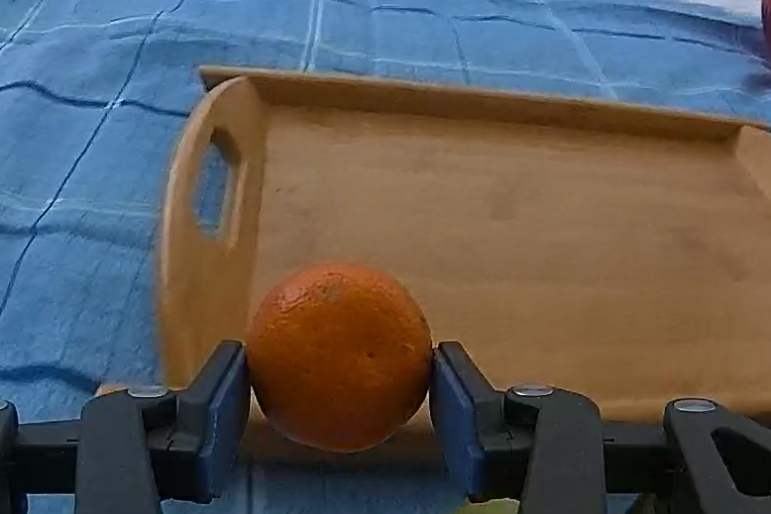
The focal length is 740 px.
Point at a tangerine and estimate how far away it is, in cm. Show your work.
Pixel: (339, 340)
Opposite edges: (338, 263), (338, 452)
Apparent size = 452 - 263 = 189 px
Actual size ≈ 3.8 cm
Distance = focal length · actual size / apparent size = 740 · 3.8 / 189 = 14.9 cm
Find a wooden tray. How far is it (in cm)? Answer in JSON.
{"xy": [636, 258], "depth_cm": 33.7}
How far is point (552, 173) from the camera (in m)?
0.399
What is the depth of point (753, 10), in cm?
84.6
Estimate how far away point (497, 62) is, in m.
0.540
